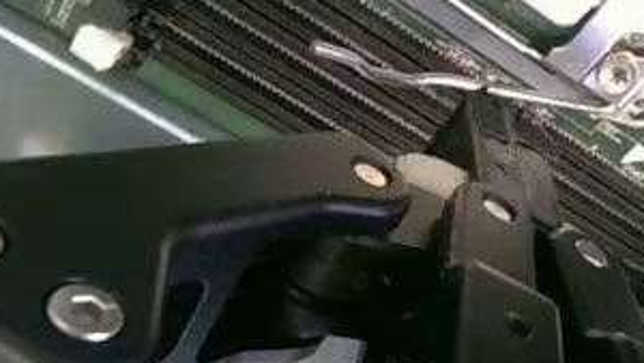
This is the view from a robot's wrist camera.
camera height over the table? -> Roughly 166 millimetres
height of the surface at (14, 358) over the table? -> Roughly 121 millimetres
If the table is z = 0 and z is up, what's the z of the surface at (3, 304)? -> Roughly 117 millimetres
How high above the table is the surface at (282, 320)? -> Roughly 87 millimetres
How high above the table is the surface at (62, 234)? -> Roughly 106 millimetres
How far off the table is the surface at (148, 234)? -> Roughly 101 millimetres
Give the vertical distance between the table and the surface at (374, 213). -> Roughly 79 millimetres
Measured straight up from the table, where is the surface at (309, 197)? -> Roughly 83 millimetres
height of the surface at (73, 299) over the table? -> Roughly 113 millimetres
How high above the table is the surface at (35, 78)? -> Roughly 0 millimetres
